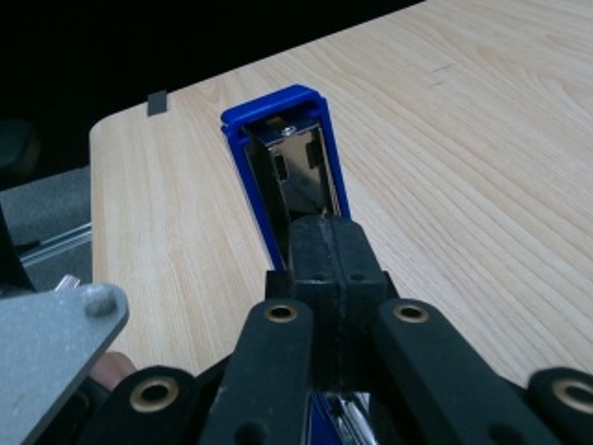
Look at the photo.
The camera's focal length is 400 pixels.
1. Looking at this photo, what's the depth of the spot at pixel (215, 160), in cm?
32.1 cm
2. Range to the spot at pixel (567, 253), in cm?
20.4 cm
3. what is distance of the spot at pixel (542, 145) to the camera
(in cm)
26.2 cm
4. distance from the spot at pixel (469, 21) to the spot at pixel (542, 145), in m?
0.215 m
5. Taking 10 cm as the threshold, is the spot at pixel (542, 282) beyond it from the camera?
Yes
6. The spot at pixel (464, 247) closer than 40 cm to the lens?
Yes
